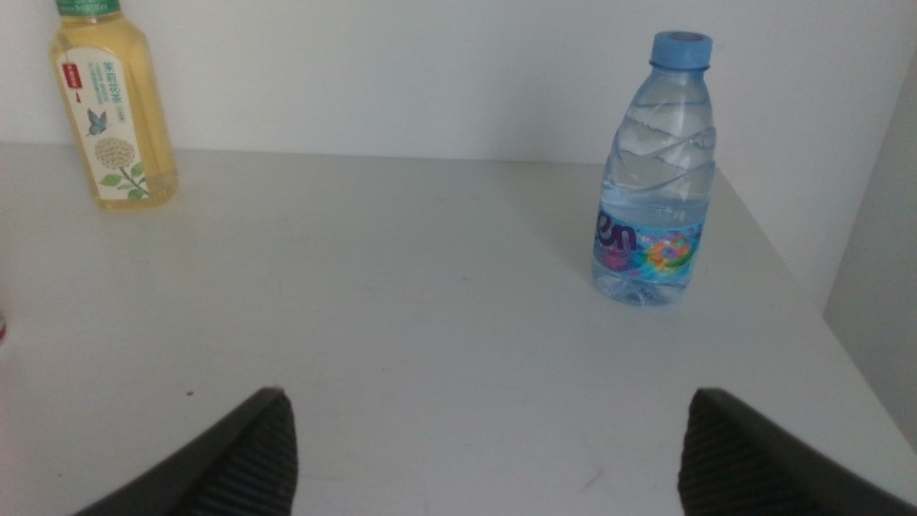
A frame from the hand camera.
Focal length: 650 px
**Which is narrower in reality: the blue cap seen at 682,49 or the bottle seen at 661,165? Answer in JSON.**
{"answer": "blue cap"}

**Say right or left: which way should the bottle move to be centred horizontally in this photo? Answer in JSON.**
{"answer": "left"}

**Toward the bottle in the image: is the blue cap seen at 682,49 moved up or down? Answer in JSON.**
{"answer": "down"}

